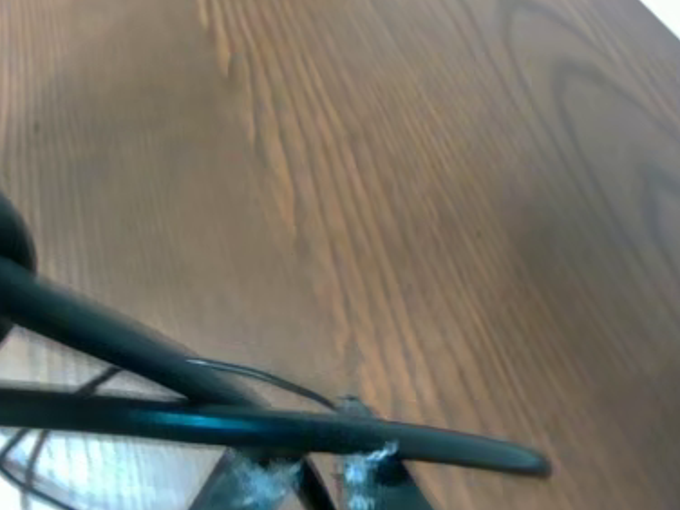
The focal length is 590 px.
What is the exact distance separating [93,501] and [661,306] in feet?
1.160

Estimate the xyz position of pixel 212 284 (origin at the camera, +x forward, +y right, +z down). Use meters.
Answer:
(0.376, -0.083, 0.019)

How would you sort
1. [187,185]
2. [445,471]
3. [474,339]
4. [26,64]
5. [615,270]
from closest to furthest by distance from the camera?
1. [445,471]
2. [474,339]
3. [615,270]
4. [187,185]
5. [26,64]

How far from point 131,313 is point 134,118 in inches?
6.54

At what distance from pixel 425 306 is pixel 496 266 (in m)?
0.055

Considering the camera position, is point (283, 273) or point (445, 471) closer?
point (445, 471)

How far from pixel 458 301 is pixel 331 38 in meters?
0.251

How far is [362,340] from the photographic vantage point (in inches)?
14.14

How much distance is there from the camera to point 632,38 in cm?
48.9

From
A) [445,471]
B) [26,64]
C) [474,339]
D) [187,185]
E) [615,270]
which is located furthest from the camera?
[26,64]

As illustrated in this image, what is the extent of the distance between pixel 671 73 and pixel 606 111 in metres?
0.069

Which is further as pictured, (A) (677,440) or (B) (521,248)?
(B) (521,248)

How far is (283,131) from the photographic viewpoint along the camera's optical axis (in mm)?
439

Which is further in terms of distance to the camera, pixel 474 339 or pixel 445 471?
pixel 474 339

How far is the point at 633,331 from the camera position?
0.366 m

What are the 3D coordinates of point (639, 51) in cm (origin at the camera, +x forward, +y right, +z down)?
(48.2, 23.6, -16.1)

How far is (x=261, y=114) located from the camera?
44.6 cm

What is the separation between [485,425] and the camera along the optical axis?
33.6 cm

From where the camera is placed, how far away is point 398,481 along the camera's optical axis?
0.072 metres

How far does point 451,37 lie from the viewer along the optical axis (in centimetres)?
49.0

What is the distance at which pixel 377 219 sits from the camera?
0.401 meters

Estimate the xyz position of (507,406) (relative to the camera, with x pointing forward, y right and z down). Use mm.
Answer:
(342, 95, 86)

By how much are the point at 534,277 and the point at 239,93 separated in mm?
258
